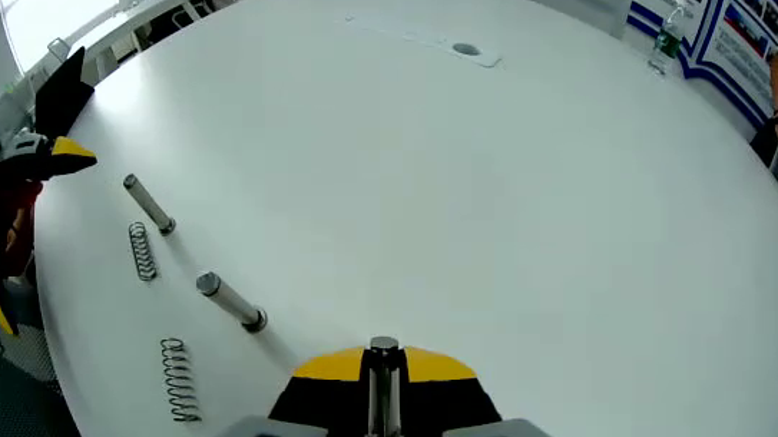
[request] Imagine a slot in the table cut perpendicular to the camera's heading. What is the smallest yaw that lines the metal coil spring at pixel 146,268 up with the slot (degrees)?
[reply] 49 deg
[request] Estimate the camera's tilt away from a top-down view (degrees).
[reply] 34 deg
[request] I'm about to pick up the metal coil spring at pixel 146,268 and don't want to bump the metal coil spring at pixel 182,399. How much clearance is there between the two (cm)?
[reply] 5 cm
